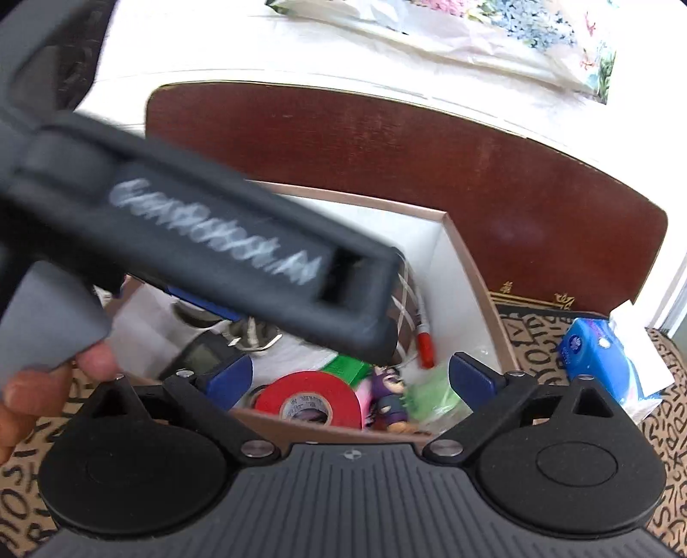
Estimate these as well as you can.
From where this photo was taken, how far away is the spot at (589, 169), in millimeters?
338 mm.
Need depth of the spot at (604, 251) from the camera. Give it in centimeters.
39.6 cm.
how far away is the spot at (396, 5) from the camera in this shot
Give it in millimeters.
263 mm.
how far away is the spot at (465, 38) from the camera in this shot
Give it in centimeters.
27.0 cm.
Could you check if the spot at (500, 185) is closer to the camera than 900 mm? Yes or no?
Yes.
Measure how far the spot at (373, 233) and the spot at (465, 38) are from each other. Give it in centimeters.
26.9 cm.
